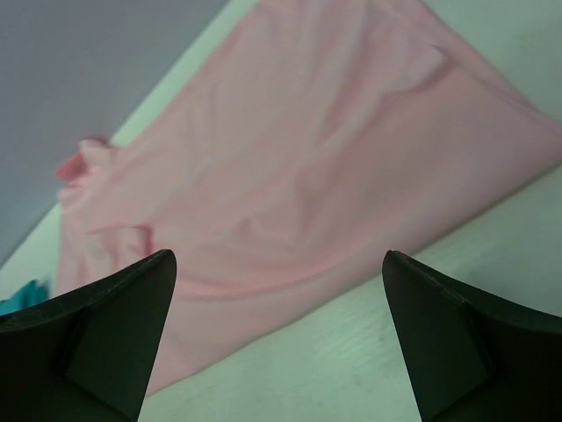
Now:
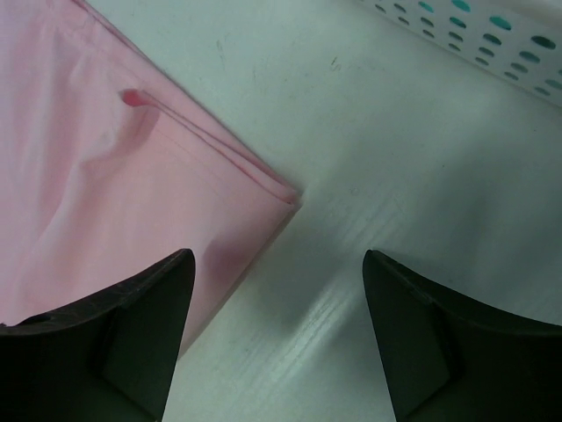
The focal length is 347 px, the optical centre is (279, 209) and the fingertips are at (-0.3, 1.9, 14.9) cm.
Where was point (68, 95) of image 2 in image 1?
[367, 44]
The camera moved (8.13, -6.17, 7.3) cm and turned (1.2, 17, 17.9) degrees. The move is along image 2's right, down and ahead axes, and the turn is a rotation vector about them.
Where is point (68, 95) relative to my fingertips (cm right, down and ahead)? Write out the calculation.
Same point in image 1: (367, 44)
Lens distortion: small
Without the rotation = (367, 44) rotated by (-1.2, -17, -17.9) degrees = (211, 51)
Shift in x = 211 - 68 = 143 px
Pixels from centre = 211 - 279 = -68 px
Depth = (focal length * move right - pixels from centre * move ahead) / shift = (347 * 8.13 - (-68) * 7.3) / 143 = (2821.11 - (-496.4)) / 143 = 3317.51 / 143 = 23.2 cm
Right of the camera ~ -14.3 cm
Down from the camera ~ -7.8 cm
Offset = (right, down, depth) - fingertips = (-14.3, -7.8, 23.2) - (-0.3, 1.9, 14.9) = (-14.0, -9.7, 8.3) cm
Between the fingers? no
